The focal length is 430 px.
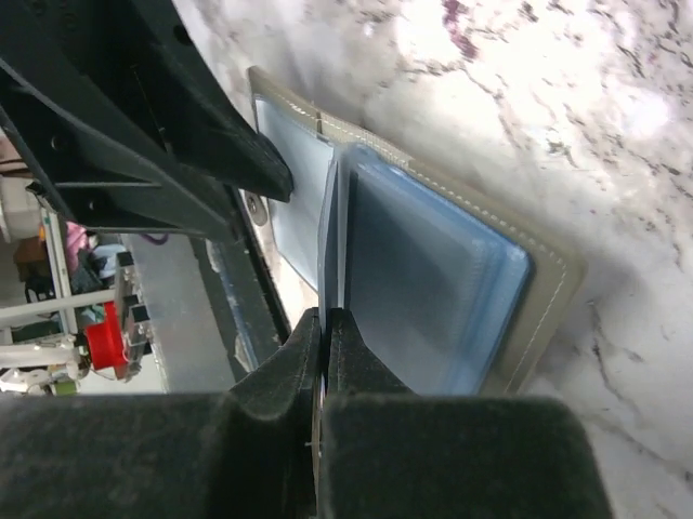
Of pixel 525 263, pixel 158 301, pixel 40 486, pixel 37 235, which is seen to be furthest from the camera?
pixel 37 235

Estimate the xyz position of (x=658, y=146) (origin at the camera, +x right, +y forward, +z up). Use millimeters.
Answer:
(77, 104, 29)

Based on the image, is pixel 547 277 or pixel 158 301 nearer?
pixel 547 277

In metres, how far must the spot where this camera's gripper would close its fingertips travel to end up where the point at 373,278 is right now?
0.021

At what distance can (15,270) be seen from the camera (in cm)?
205.2

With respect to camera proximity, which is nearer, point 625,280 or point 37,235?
point 625,280

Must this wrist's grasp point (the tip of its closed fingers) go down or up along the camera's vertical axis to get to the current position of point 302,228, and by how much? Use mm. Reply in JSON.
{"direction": "up", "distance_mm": 35}

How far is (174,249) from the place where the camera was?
52.3 centimetres

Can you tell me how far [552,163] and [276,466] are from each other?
0.116 meters

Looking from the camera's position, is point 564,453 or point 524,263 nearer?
point 564,453

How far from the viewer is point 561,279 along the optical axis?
0.105 m

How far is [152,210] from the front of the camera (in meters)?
0.171

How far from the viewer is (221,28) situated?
1.002 ft

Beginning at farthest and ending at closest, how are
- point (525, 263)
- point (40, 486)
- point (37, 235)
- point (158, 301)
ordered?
point (37, 235), point (158, 301), point (525, 263), point (40, 486)

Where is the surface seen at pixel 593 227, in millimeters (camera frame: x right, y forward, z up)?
(70, 120, 10)

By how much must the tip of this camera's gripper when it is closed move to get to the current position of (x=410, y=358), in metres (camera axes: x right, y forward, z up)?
(0.029, 0.011, -0.017)

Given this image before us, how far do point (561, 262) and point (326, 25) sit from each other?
0.540 feet

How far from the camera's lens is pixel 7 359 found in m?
0.920

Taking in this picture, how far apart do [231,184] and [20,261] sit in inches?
95.49

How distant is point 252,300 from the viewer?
0.347m

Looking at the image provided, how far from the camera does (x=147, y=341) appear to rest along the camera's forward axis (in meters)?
0.895

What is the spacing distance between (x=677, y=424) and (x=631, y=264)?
1.73 inches

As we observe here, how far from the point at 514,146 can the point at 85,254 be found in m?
2.189

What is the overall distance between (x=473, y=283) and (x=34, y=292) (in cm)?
243.6

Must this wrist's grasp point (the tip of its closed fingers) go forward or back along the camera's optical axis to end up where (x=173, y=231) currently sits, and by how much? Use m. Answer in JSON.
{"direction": "forward", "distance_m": 0.024}

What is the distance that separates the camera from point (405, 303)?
0.149 m

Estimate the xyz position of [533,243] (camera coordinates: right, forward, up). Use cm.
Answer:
(4.7, 10.8, 0.5)
